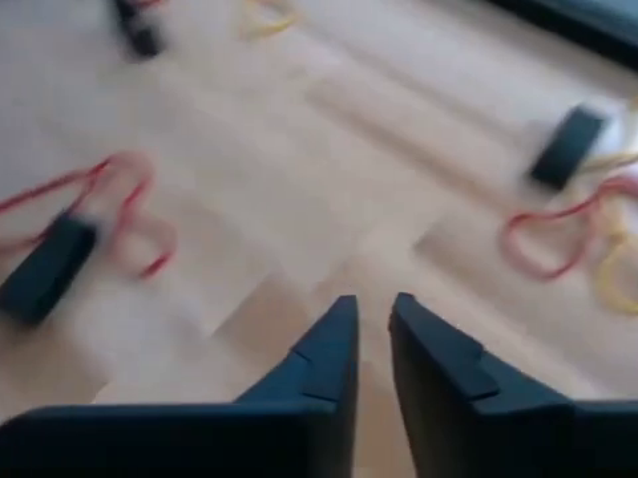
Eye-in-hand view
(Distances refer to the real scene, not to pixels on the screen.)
<question>Distance, the spot at pixel <445, 57> to the spot at pixel <335, 321>? Reply in plain English.</question>
<answer>The vector from the spot at pixel <445, 57> to the spot at pixel <335, 321> has a length of 24.1 cm.</answer>
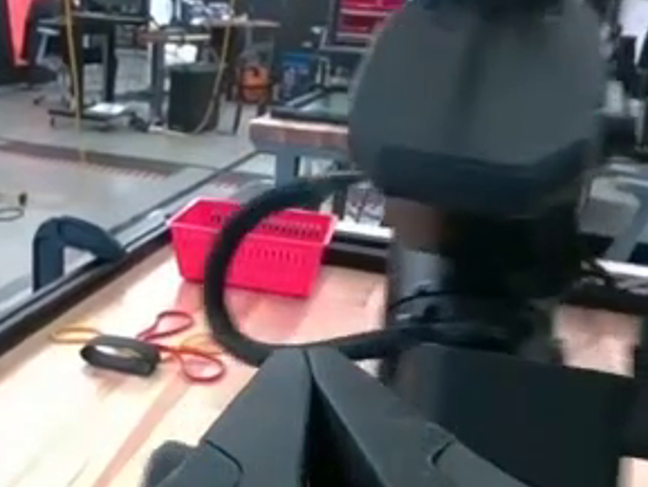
<question>Distance, the spot at pixel <119, 252> to the spot at pixel <541, 169>? Reply in plain English.</question>
<answer>The vector from the spot at pixel <119, 252> to the spot at pixel <541, 169> has a length of 55.6 cm.</answer>
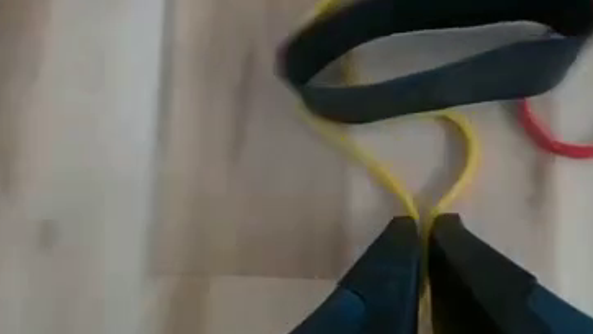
<question>Distance, the spot at pixel <380, 59> to the spot at pixel <480, 126>? Reply in plain English.</question>
<answer>The vector from the spot at pixel <380, 59> to the spot at pixel <480, 126> has a length of 2.6 cm.</answer>
